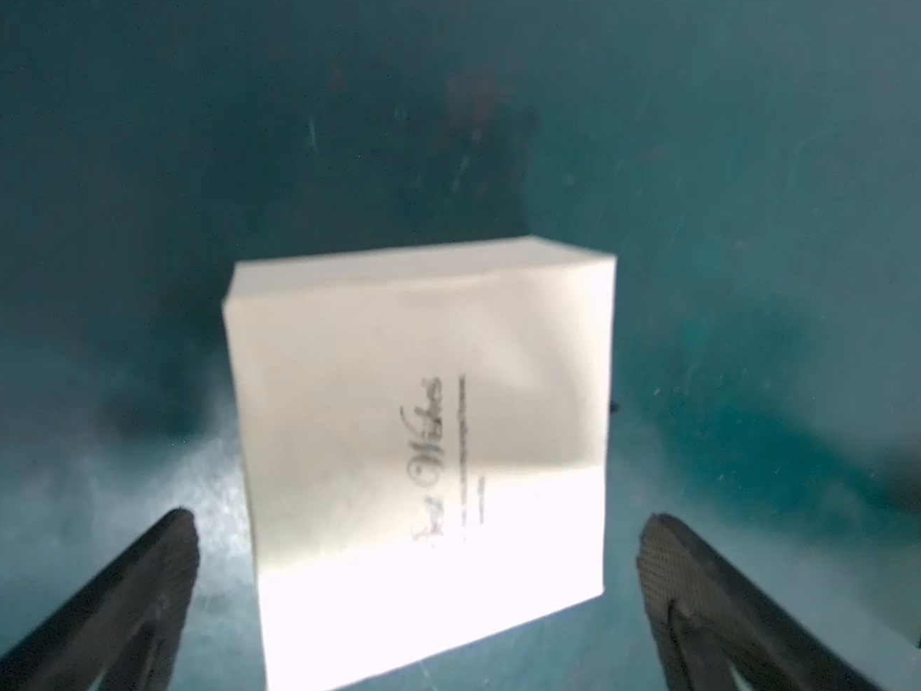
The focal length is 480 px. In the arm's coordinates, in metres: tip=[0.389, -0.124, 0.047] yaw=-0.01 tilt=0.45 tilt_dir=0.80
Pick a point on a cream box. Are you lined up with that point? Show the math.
Cream box: pixel (410, 380)
Going straight down, the gripper lands at: (419, 544)
Error right in the picture ≈ -0.003 m
Error up in the picture ≈ 0.035 m
Picture right, in the arm's axes = (cos(yaw), sin(yaw)) = (cos(-0.01), sin(-0.01)) = (1.000, -0.010)
Picture up, in the arm's axes = (-sin(yaw), cos(yaw)) = (0.010, 1.000)
Move = error right * picture right + error up * picture up = -0.003 * (1.000, -0.010) + 0.035 * (0.010, 1.000) = (-0.003, 0.035) m
Goal = tip + move = (0.389, -0.124) + (-0.003, 0.035) = (0.386, -0.089) m
Distance to move = sqrt((-0.003)^2 + 0.035^2) = 0.035 m
Lined up (within 0.02 m)? 0.035 >= 0.02, so no
